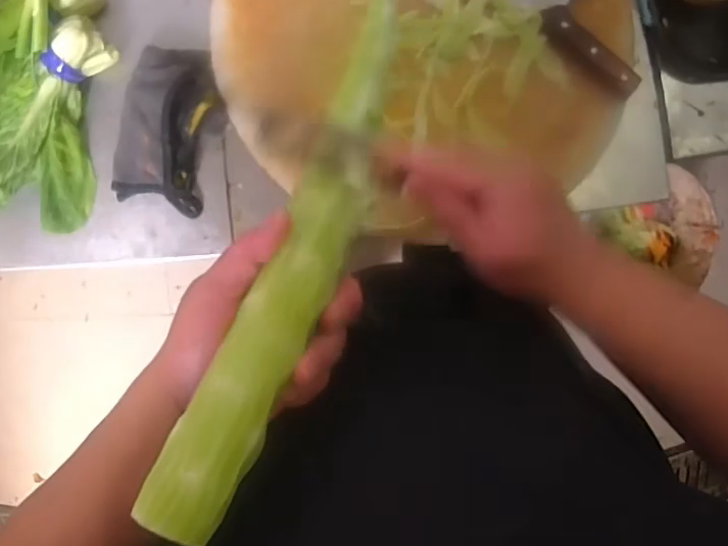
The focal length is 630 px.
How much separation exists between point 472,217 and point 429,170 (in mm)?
38

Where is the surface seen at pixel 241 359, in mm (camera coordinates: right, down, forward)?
(-58, 43, 297)

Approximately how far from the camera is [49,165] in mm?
575

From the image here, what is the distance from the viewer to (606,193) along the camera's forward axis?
62.0cm

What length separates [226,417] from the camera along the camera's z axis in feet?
0.921

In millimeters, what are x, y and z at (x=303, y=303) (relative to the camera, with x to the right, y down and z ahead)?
(-30, 16, 317)

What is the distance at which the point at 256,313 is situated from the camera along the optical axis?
1.016 feet

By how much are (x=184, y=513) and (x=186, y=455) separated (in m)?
0.027

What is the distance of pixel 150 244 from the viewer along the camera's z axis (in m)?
0.601

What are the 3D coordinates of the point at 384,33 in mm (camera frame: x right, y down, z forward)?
(16, -167, 418)

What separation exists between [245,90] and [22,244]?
290 mm

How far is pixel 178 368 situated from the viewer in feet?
1.084

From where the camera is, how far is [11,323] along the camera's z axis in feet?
4.542

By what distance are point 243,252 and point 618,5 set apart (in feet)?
1.576

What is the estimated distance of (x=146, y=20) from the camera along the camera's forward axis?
0.575 metres

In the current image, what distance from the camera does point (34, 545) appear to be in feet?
0.988
